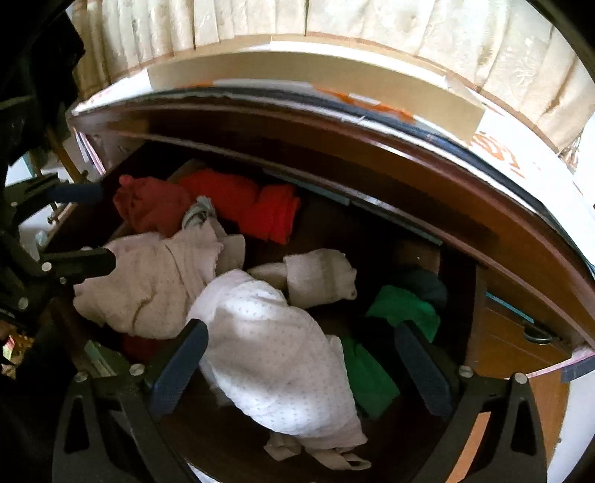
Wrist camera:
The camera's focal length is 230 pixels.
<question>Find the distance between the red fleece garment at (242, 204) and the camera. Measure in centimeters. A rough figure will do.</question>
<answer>Approximately 22 centimeters</answer>
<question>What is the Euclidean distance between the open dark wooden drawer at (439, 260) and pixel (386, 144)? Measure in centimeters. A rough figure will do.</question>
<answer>Approximately 20 centimeters</answer>
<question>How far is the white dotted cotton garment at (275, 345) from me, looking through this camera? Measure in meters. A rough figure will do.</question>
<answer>Approximately 0.12 meters</answer>
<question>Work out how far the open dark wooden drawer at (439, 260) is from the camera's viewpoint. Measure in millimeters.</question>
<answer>Approximately 238 millimeters</answer>
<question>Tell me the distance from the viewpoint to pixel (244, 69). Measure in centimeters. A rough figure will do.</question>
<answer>Approximately 12 centimeters</answer>
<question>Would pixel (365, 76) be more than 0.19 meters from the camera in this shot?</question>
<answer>No</answer>
